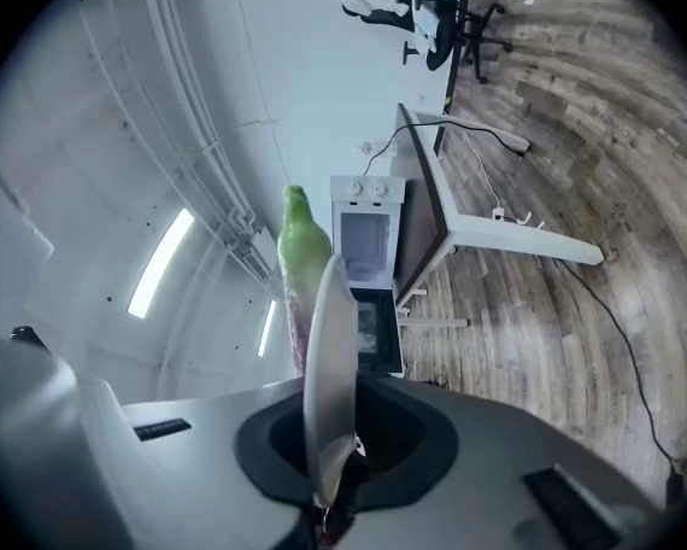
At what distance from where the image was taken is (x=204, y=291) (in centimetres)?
253.7

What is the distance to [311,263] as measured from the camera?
0.096 metres

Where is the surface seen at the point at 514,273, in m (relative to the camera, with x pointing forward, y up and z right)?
(0.812, 0.015, 0.983)

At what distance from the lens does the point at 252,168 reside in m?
2.415

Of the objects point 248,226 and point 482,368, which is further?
point 248,226

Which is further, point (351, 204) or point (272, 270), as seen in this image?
point (272, 270)

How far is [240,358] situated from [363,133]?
4627 mm

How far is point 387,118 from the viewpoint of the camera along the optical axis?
1663 millimetres

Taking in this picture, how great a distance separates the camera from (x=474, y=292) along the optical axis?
1226 mm

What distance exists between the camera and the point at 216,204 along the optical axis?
8.013 feet

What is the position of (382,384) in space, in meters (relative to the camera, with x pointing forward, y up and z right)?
(0.081, -0.055, 0.019)

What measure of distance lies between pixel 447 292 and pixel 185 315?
3568mm

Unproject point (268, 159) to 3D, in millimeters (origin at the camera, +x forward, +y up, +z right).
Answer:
(2285, 1659, -1093)

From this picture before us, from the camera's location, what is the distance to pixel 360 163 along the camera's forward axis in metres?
2.233

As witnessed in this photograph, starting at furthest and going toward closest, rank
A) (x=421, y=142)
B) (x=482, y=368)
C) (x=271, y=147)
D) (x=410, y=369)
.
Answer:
(x=410, y=369) > (x=271, y=147) > (x=482, y=368) > (x=421, y=142)

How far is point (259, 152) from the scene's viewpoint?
2.180 m

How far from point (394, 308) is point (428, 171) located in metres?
0.432

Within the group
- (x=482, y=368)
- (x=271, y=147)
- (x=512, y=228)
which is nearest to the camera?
(x=512, y=228)

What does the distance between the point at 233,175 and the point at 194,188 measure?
0.660m

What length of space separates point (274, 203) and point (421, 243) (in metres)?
3.215

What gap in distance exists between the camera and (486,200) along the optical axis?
1058mm

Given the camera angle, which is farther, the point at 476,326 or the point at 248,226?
the point at 248,226

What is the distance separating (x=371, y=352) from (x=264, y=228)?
3520mm
